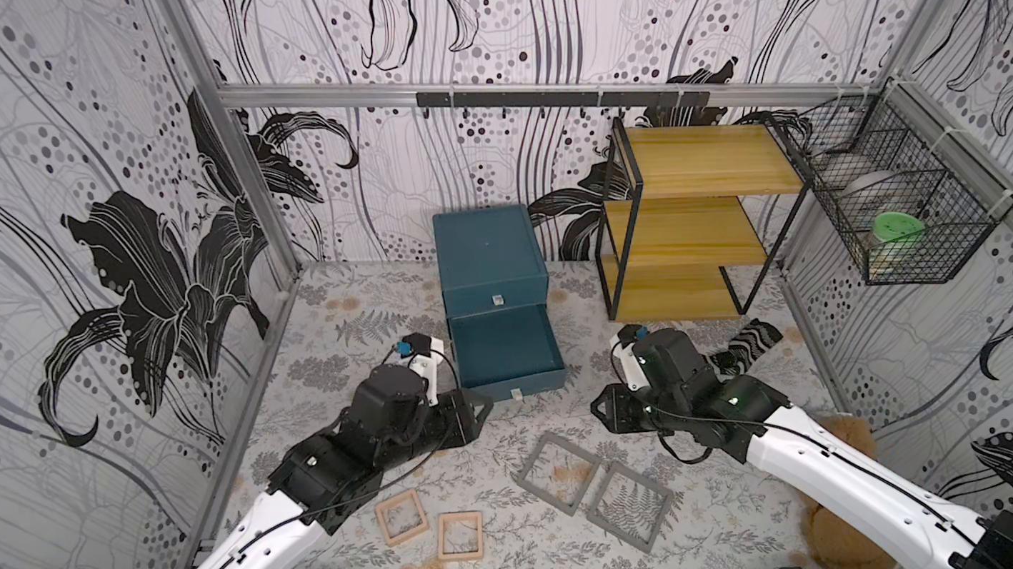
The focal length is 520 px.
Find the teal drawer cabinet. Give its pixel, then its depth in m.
(473, 246), 0.966 m
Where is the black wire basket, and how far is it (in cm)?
(899, 198), 91.1 cm
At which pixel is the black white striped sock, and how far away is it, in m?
(755, 335), 1.071 m
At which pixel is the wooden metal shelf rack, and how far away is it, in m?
(674, 215), 1.075 m
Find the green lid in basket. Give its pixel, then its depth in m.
(887, 226), 0.805 m
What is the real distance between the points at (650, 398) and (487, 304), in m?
0.356
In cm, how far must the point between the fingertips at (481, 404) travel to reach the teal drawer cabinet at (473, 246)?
34.8
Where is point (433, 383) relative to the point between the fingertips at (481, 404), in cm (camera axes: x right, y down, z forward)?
-5.3, -4.1, -8.4
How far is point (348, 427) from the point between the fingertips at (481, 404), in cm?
22.6
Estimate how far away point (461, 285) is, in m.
0.900
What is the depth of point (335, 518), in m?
0.496
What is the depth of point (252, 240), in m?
1.111
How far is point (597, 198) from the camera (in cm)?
113.5
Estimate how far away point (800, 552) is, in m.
0.822
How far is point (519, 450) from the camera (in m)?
0.939
